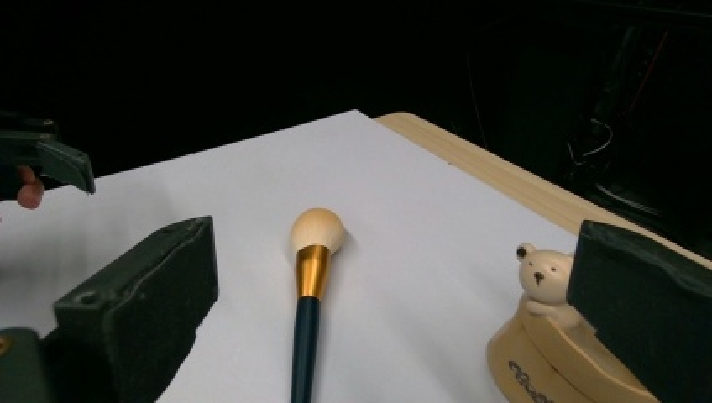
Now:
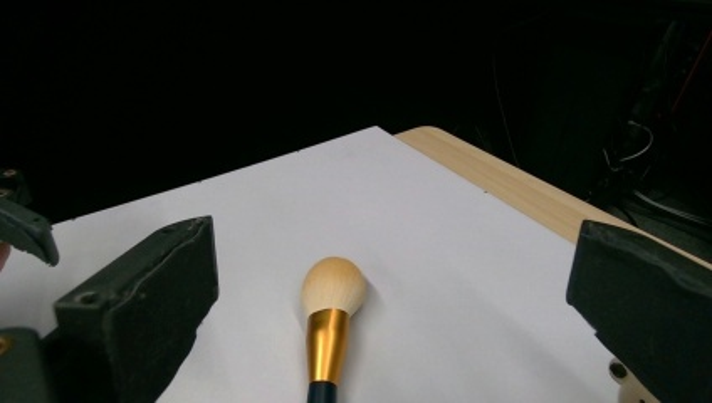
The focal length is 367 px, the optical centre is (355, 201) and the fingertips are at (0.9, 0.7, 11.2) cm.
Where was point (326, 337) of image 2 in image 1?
[312, 265]
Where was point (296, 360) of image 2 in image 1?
[285, 287]
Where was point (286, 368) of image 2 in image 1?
[276, 294]
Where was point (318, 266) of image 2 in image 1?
[305, 213]
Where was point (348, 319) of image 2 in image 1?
[329, 256]
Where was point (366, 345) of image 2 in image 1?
[344, 277]
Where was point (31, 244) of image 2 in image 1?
[76, 174]
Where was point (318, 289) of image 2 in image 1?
[305, 230]
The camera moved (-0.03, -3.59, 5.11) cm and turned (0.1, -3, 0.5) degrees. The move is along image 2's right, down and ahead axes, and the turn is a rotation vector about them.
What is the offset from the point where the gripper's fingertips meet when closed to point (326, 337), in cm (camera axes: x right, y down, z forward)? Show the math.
In image 1: (312, 265)
Lens distortion: small
With the camera's turn undone = (312, 265) rotated by (-0.1, 3, -0.5) degrees = (332, 266)
Disparity in y = 266 - 337 = -71 px
Pixels from centre = 266 - 201 = 65 px
Depth = (focal length * move down - pixels from centre * move ahead) / disparity = (367 * (-3.59) - 65 * 5.11) / (-71) = (-1317.53 - 332.15) / (-71) = -1649.68 / (-71) = 23.2 cm
Right of the camera = (x - centre x) * depth / focal length = (326 - 355) * 23.2 / 367 = -1.8 cm
Down from the camera = (y - centre y) * depth / focal length = (337 - 201) * 23.2 / 367 = 8.6 cm
Offset = (right, down, depth) - fingertips = (-1.8, 8.6, 23.2) - (0.9, 0.7, 11.2) = (-2.7, 7.9, 12.0) cm
Is that point where the fingertips would close? no
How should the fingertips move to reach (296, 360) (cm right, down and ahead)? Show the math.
In image 1: (285, 287)
Lens distortion: small
With the camera's turn undone = (285, 287) rotated by (-0.1, 3, -0.5) degrees = (305, 287)
Disparity in y = 287 - 360 = -73 px
Pixels from centre = 287 - 201 = 86 px
Depth = (focal length * move down - pixels from centre * move ahead) / disparity = (367 * (-3.59) - 86 * 5.11) / (-73) = (-1317.53 - 439.46) / (-73) = -1756.99 / (-73) = 24.1 cm
Right of the camera = (x - centre x) * depth / focal length = (296 - 355) * 24.1 / 367 = -3.9 cm
Down from the camera = (y - centre y) * depth / focal length = (360 - 201) * 24.1 / 367 = 10.4 cm
Offset = (right, down, depth) - fingertips = (-3.9, 10.4, 24.1) - (0.9, 0.7, 11.2) = (-4.8, 9.7, 12.9) cm
Is that point where the fingertips would close? no
